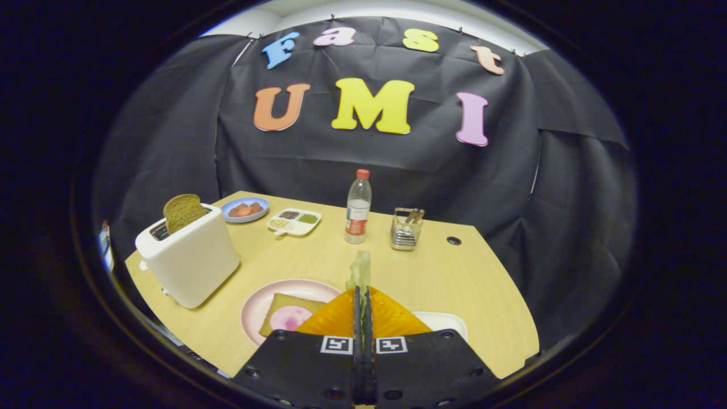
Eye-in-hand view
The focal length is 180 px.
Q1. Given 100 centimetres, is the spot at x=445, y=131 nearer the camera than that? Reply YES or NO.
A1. YES

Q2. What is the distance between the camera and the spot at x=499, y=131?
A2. It's about 63.3 centimetres away.

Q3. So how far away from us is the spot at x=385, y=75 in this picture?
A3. About 61.9 centimetres from the camera.

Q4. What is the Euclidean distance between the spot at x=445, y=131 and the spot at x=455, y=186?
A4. 30.0 centimetres or so.

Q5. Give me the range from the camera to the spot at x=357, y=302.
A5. 11.3 centimetres.

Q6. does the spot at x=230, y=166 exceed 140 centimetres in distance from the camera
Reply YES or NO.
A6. NO

